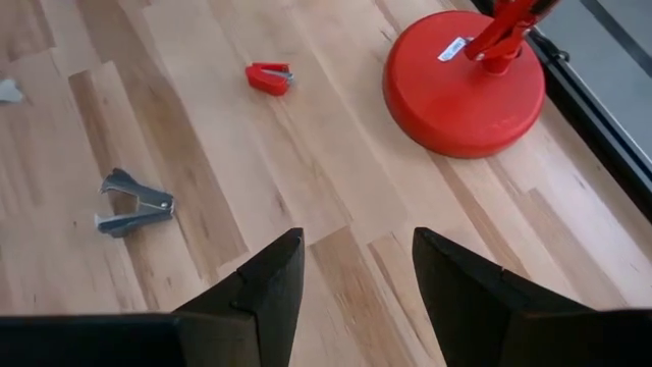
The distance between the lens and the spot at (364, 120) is 12.2 in.
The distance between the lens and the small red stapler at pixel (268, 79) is 12.0 in.
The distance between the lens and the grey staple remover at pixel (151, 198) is 10.5 in.
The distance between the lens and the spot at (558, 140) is 12.2 in.
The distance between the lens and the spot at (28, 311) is 10.0 in.
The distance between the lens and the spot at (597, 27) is 55.7 in.
